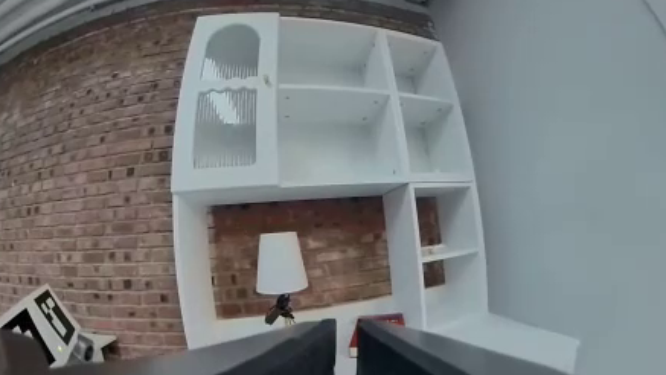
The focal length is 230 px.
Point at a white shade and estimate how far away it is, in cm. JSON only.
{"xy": [279, 256], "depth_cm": 64.9}
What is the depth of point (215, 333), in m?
0.716
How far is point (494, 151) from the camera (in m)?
1.024
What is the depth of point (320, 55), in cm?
90.8
